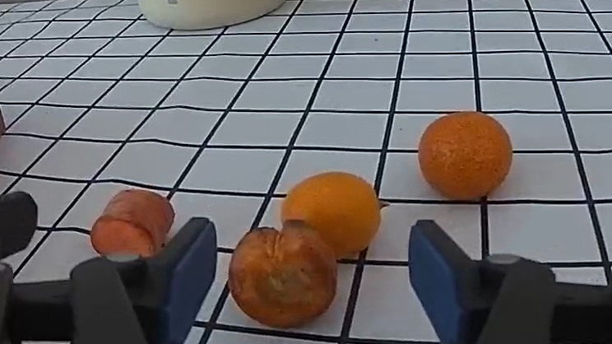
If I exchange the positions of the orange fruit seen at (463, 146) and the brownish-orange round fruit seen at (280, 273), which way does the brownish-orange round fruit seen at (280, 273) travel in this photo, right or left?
right

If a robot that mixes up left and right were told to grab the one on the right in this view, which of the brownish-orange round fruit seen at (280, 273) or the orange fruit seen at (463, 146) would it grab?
the brownish-orange round fruit

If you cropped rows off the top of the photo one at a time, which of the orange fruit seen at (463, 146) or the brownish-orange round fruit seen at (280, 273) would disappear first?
the orange fruit

